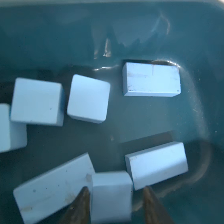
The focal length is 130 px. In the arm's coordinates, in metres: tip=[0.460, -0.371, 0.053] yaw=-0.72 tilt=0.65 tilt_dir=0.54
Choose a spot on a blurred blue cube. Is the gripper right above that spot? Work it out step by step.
Blurred blue cube: pixel (111, 196)
Where the gripper would land: (116, 192)
Gap right in the picture ≈ -0.004 m
Gap up in the picture ≈ -0.003 m
Picture right, in the arm's axes = (cos(yaw), sin(yaw)) = (cos(-0.72), sin(-0.72)) = (0.752, -0.659)
Picture up, in the arm's axes = (-sin(yaw), cos(yaw)) = (0.659, 0.752)
Move = gap right × picture right + gap up × picture up = -0.004 × (0.752, -0.659) + (-0.003) × (0.659, 0.752) = (-0.005, 0.000) m
New position = tip + move = (0.460, -0.371) + (-0.005, 0.000) = (0.455, -0.371) m
Length of the move = √((-0.005)² + 0.000²) = 0.005 m
Lined up (within 0.02 m)? 0.005 < 0.02, so yes
